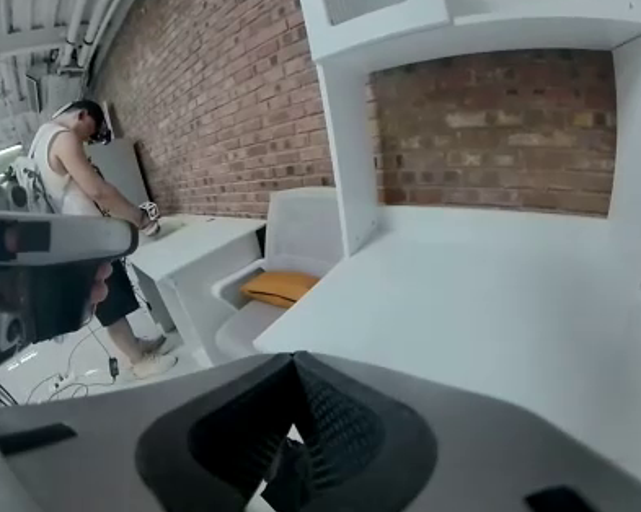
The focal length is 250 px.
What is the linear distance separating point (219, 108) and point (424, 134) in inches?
39.31

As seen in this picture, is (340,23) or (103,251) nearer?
(103,251)

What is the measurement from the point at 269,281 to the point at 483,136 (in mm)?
905

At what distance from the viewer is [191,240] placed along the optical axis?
1.104m

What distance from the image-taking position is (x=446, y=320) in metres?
0.406

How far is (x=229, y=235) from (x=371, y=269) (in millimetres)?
746

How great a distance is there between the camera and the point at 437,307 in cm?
44.0

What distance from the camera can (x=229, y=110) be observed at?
3.417 ft

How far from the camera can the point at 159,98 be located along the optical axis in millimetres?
1308

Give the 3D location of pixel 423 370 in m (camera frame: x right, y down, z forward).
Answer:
(0.147, 0.164, 0.328)

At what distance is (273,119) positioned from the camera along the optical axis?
943mm

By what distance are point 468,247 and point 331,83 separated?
1.755ft

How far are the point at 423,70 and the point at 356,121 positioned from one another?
269 mm

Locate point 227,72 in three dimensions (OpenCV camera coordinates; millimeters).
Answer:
(-427, -871, 939)

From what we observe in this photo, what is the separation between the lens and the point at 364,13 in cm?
35.7

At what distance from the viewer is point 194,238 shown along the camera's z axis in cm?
112.3

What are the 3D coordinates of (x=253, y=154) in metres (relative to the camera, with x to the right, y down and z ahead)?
(-0.315, -0.488, 1.089)

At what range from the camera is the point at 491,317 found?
386 millimetres

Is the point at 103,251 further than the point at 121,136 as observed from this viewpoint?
No

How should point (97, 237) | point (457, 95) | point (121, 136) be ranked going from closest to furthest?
point (97, 237), point (457, 95), point (121, 136)

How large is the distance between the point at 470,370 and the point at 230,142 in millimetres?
1294

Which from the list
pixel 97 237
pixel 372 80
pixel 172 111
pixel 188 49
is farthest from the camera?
pixel 172 111

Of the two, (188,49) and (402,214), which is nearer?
(402,214)
